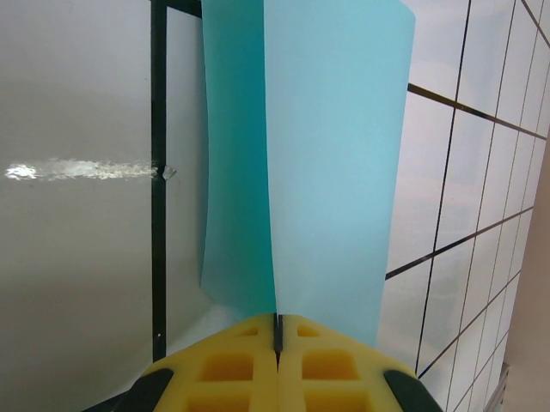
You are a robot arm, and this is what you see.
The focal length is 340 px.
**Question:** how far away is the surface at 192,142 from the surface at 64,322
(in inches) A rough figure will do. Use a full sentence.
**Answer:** The surface at 64,322 and the surface at 192,142 are 2 in apart.

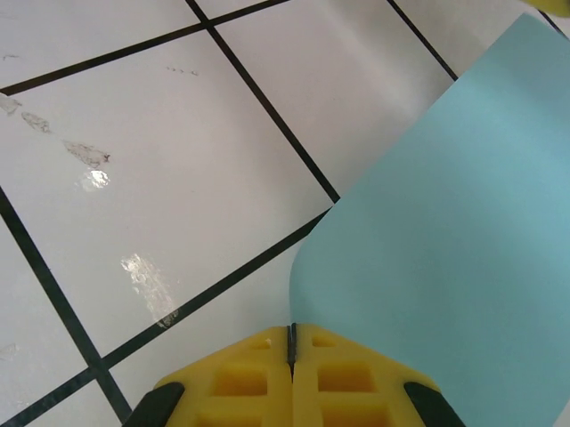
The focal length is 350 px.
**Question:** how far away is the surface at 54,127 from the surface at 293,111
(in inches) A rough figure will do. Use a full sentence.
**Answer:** The surface at 293,111 and the surface at 54,127 are 4 in apart.

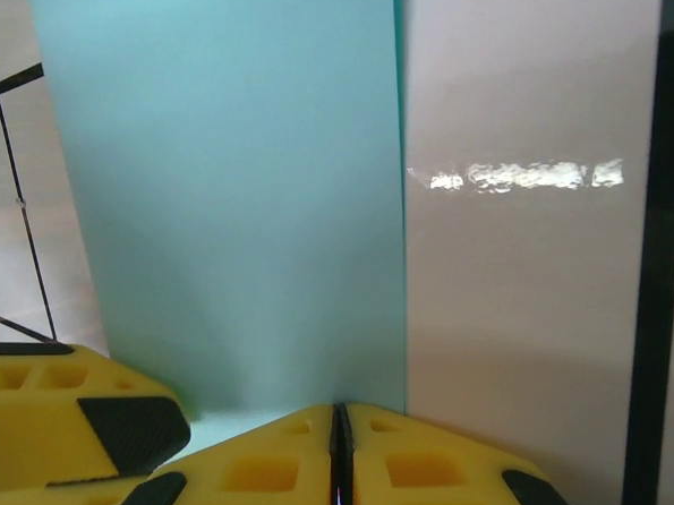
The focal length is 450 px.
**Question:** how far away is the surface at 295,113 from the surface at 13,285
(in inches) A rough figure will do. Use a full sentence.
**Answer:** The surface at 13,285 and the surface at 295,113 are 7 in apart.

